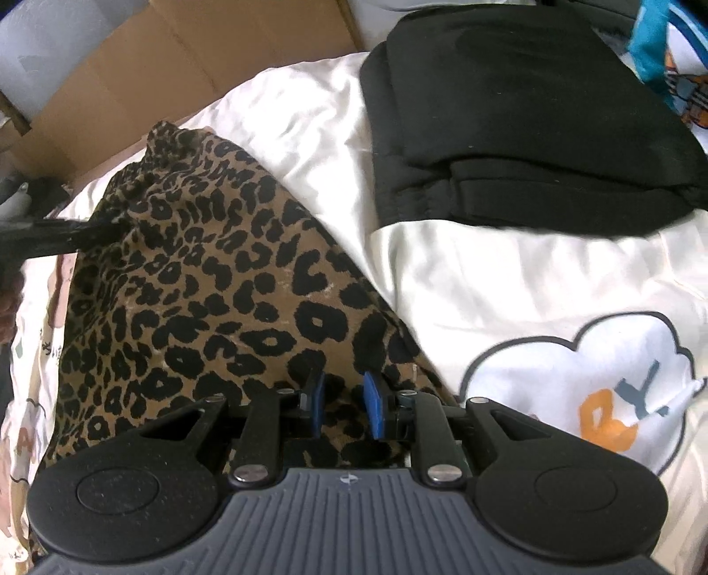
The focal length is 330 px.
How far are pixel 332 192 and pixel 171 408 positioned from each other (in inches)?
6.91

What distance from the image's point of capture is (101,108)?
415 mm

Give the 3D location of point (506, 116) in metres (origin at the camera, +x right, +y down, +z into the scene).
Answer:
(0.097, -0.114, 0.165)

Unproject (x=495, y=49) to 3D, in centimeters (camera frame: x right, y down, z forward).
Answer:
(12.0, -20.9, 19.4)

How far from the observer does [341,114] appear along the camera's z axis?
0.850 ft

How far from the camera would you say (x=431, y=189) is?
188 mm

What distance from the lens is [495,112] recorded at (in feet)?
0.548

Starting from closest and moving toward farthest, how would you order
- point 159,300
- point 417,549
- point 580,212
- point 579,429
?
point 417,549 < point 579,429 < point 580,212 < point 159,300

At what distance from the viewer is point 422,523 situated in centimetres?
4.4

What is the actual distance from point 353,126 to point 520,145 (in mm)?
136

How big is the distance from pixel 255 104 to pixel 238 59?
13.3cm

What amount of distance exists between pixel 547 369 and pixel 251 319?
0.164m

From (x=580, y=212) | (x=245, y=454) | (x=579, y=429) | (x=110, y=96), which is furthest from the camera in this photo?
(x=110, y=96)

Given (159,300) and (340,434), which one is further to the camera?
(159,300)

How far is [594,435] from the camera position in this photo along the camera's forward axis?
0.387 feet

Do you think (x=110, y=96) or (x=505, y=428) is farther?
(x=110, y=96)

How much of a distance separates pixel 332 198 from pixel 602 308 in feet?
0.585

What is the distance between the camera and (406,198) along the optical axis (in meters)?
0.195

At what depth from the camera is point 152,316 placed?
19.1 centimetres

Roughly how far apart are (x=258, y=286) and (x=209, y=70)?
1.351 ft

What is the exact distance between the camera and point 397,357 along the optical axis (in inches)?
6.13

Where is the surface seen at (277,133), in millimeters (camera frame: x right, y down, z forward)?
(-71, -160, 282)

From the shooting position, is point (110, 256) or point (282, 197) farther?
point (110, 256)
